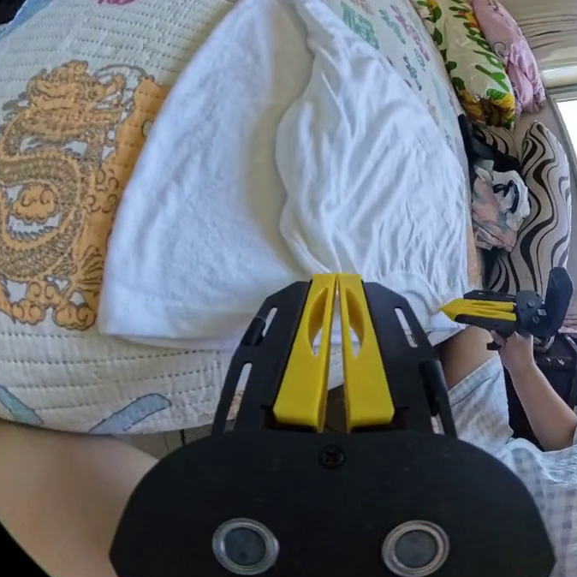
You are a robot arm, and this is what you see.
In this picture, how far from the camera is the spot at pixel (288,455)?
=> 5.0 cm
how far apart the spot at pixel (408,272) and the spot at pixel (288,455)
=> 27.2 cm
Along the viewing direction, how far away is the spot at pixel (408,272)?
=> 27.1 cm
